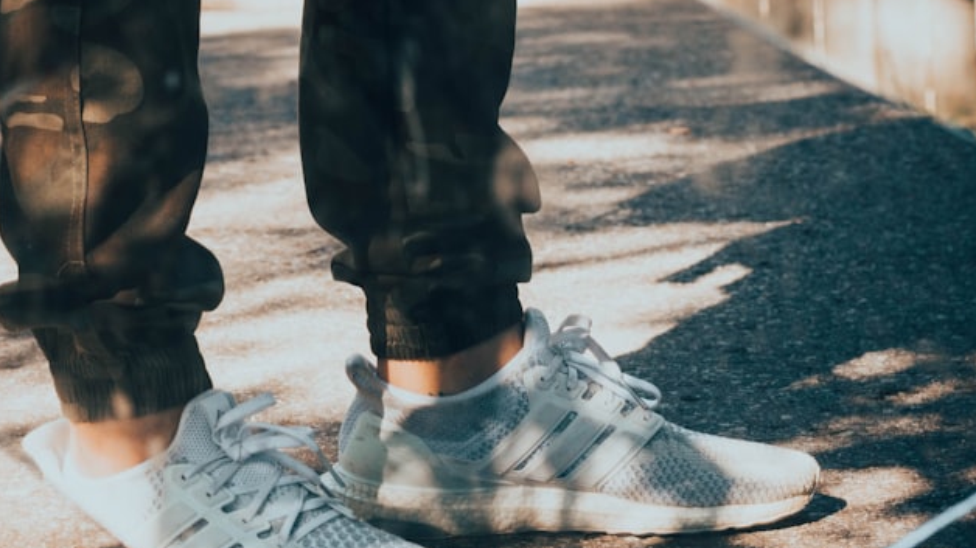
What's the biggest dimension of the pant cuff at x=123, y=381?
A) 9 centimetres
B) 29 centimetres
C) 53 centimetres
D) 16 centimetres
A
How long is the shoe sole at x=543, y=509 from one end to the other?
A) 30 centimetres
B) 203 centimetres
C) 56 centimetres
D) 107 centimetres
A
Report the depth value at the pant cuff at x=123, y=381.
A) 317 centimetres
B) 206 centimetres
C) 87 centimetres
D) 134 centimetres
D
